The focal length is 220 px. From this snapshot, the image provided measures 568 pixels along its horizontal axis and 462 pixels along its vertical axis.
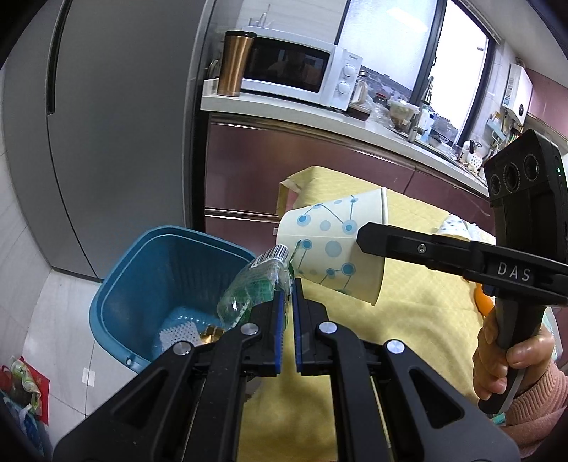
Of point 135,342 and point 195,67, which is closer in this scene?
point 135,342

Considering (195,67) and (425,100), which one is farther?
(425,100)

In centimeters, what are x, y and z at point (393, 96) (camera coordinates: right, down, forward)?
(67.6, -83.5, 107.5)

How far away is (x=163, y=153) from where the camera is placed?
458 millimetres

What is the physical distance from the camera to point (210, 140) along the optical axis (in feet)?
1.81

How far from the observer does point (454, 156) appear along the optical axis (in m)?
1.15

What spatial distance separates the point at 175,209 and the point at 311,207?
0.53 meters

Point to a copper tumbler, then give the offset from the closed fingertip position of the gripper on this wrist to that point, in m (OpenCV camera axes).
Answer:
(234, 64), offset (-0.139, -0.479, 0.326)

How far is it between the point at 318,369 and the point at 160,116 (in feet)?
1.79

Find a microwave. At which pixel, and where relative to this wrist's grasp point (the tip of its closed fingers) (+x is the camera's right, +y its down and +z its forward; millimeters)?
[298, 75], offset (43, -569, 493)

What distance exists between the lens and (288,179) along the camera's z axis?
0.49 meters

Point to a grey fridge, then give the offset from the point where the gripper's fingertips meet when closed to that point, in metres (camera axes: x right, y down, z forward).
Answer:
(117, 124), offset (-0.417, -0.293, 0.244)

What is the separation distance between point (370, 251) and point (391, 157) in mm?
671

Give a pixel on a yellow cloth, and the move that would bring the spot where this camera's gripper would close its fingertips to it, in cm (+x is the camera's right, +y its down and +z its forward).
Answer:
(408,338), offset (12.4, 7.5, 4.6)

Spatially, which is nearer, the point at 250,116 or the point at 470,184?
the point at 250,116

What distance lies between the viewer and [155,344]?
11.88 inches

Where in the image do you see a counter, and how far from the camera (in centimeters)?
[284, 114], 53.3 centimeters

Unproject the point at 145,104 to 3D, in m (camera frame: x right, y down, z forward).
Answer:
(-0.326, -0.288, 0.367)

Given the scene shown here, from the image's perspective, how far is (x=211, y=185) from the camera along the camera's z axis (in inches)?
25.37

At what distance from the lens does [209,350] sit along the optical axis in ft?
0.24

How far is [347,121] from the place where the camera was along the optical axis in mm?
614

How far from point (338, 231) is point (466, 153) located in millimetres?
2017

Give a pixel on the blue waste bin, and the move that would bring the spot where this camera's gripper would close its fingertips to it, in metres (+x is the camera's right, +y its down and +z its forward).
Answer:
[142,277], offset (-0.207, 0.034, 0.131)
